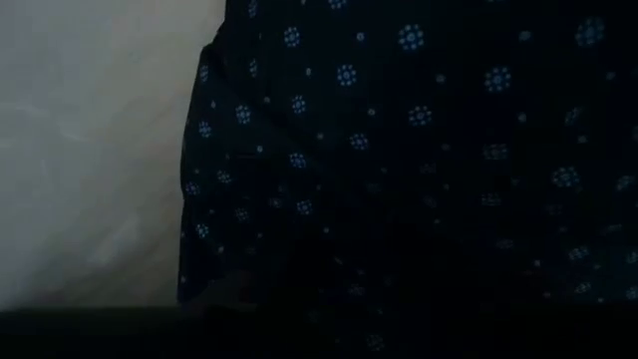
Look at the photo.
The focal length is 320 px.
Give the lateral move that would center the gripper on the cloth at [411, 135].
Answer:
2 centimetres to the right
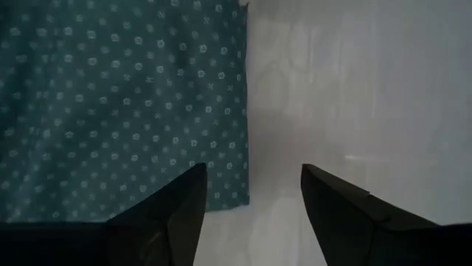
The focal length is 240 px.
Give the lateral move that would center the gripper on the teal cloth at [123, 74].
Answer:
8 centimetres to the left
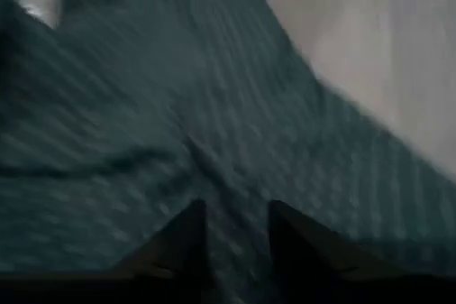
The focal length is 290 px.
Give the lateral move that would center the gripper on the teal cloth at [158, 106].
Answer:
4 centimetres to the left
